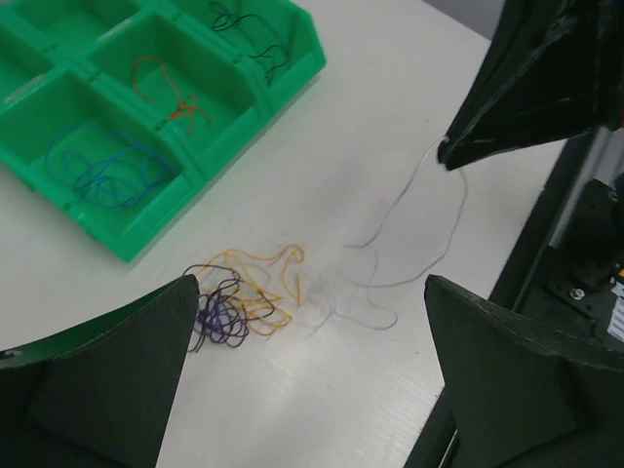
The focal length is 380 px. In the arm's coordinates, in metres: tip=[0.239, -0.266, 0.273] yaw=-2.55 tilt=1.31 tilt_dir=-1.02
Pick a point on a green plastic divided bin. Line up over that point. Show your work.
Green plastic divided bin: at (133, 99)
Spot straight below the gripper: (275, 361)
Gap right in the image ≈ -0.161 m
Gap up in the image ≈ 0.242 m
Image right, in the arm's axes = (cos(yaw), sin(yaw)) = (cos(-2.55), sin(-2.55)) = (-0.830, -0.558)
Image up, in the arm's axes = (-sin(yaw), cos(yaw)) = (0.558, -0.830)
Move = gap right × image right + gap up × image up = -0.161 × (-0.830, -0.558) + 0.242 × (0.558, -0.830) = (0.269, -0.111) m
Goal = tip + move = (0.239, -0.266) + (0.269, -0.111) = (0.508, -0.377) m
Distance to move = √(0.269² + (-0.111)²) = 0.291 m
Already lined up (within 0.02 m)? 0.291 ≥ 0.02, so no
